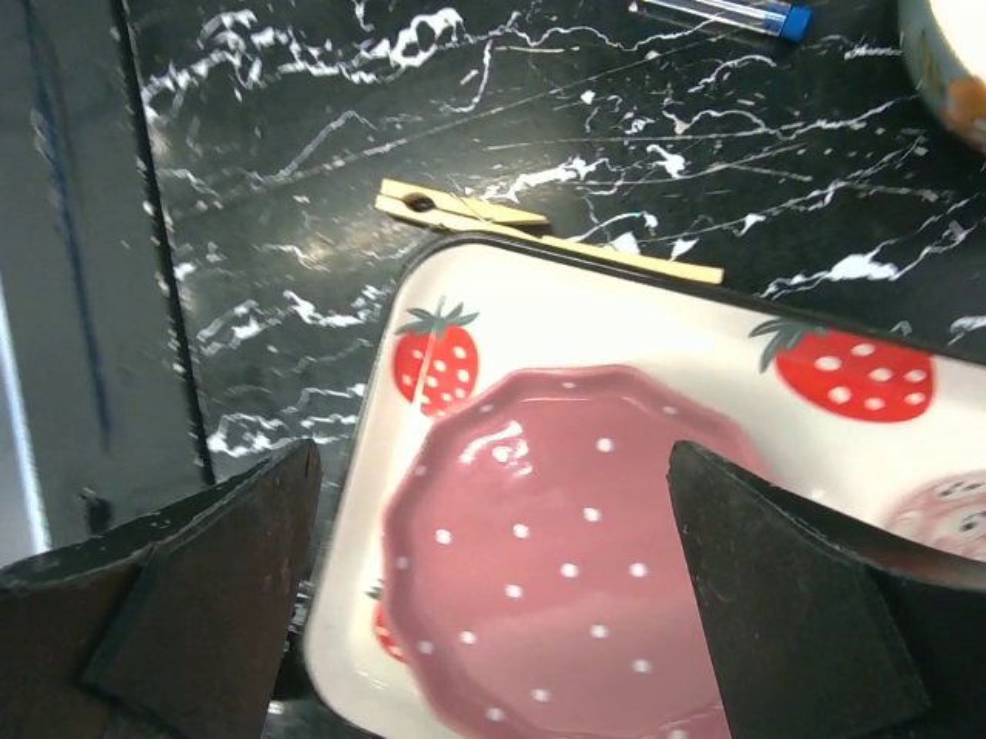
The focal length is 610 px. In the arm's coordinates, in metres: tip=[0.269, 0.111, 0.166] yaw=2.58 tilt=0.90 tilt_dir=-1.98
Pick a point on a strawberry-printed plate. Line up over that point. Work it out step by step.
Strawberry-printed plate: pixel (857, 419)
Where the gripper would land: (551, 420)
Gap right in the picture ~ 0.139 m
Gap up in the picture ~ 0.000 m
Picture right, in the arm's axes = (cos(yaw), sin(yaw)) = (cos(2.58), sin(2.58)) = (-0.846, 0.533)
Picture up, in the arm's axes = (-sin(yaw), cos(yaw)) = (-0.533, -0.846)
Move = gap right * picture right + gap up * picture up = 0.139 * (-0.846, 0.533) + 0.000 * (-0.533, -0.846) = (-0.118, 0.074) m
New position = tip + move = (0.269, 0.111) + (-0.118, 0.074) = (0.151, 0.185) m
Length of the move = sqrt((-0.118)**2 + 0.074**2) = 0.139 m
Lined up already (within 0.02 m)? 0.139 >= 0.02, so no
